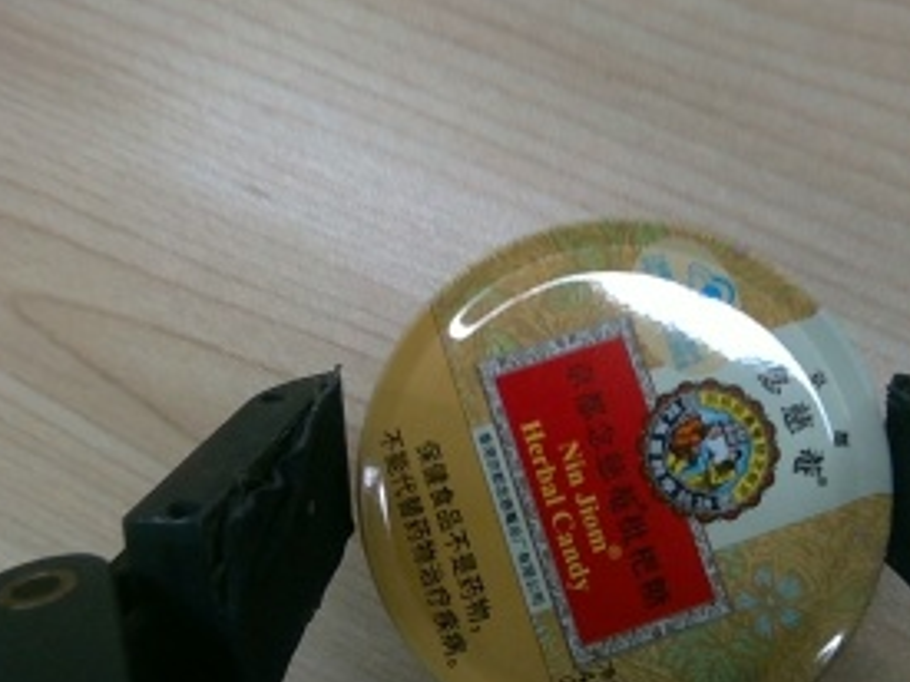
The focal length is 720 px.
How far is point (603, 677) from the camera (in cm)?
7.5
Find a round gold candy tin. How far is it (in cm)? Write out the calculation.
Position in the image: (623, 455)
Edge pixels: (362, 489), (888, 489)
Span in the image = 888 − 362 = 526 px
True span ≈ 5.7 cm
Distance from the camera = focal length × true span ÷ span in the image = 720 × 5.7 ÷ 526 = 7.8 cm
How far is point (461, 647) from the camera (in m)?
0.076
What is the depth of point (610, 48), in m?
0.128
